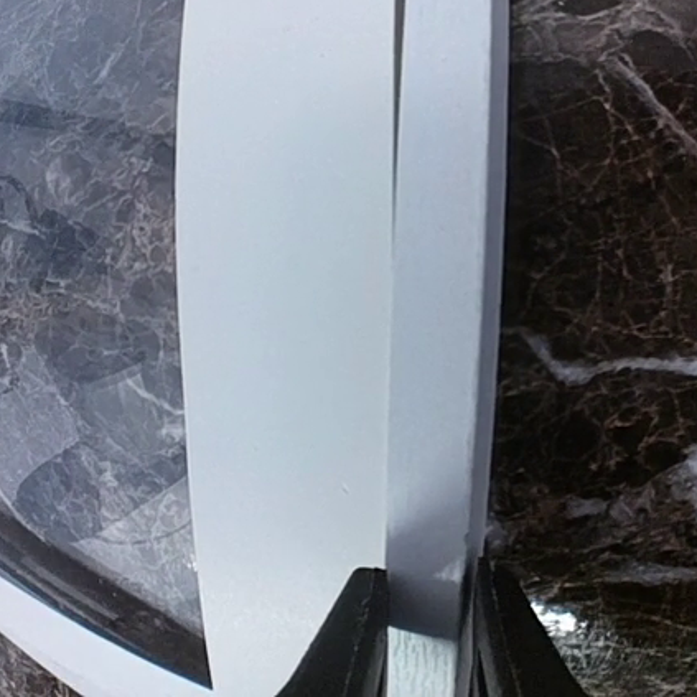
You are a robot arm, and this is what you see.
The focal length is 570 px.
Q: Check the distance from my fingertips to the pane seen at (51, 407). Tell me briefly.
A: The gap from the gripper tips to the pane seen at (51, 407) is around 131mm.
